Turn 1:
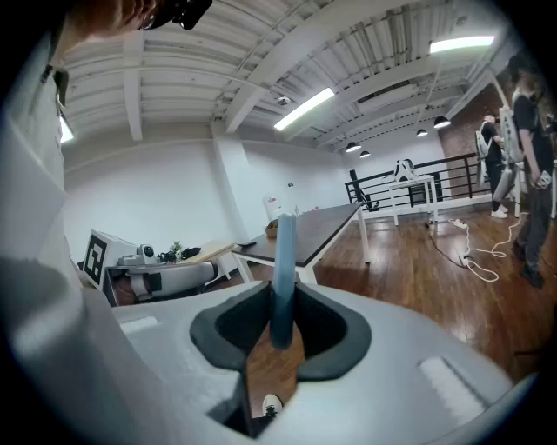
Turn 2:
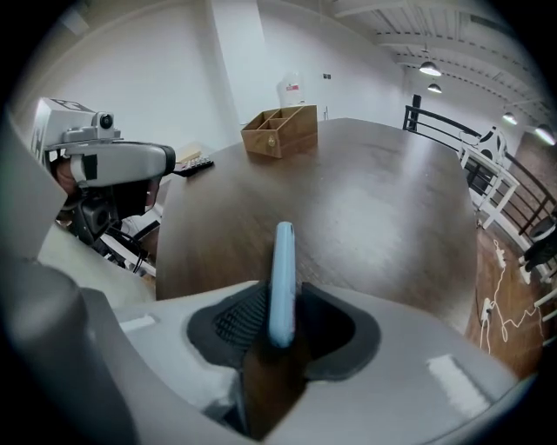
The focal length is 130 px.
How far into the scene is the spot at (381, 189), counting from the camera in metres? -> 0.18
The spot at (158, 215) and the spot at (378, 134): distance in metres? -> 2.35
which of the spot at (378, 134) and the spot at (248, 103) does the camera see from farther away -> spot at (248, 103)
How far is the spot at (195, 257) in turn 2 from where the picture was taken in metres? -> 0.15
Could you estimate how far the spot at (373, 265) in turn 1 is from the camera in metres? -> 1.37
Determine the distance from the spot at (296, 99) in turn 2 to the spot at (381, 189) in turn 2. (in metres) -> 2.00
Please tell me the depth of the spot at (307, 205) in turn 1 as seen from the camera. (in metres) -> 3.97
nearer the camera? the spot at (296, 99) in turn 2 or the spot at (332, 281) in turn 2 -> spot at (332, 281) in turn 2
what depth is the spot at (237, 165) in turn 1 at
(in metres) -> 2.32
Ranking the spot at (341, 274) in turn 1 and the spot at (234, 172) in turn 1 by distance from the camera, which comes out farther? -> spot at (234, 172) in turn 1
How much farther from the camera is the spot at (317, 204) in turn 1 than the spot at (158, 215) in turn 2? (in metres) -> 2.88
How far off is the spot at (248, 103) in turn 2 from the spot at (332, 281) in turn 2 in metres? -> 1.78
